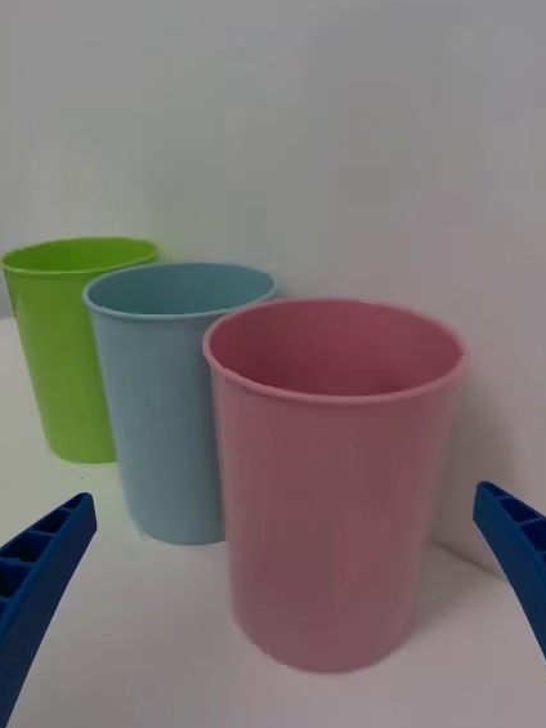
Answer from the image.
pixel (36, 705) or pixel (169, 102) in front:
Pixel (36, 705)
pixel (192, 379) depth estimate:
38.3 centimeters
farther of pixel (330, 388) and pixel (452, 70):
Pixel (330, 388)
pixel (256, 632) distance to camera:
36.2 centimeters
measured depth of pixel (442, 3):
31.5 centimeters
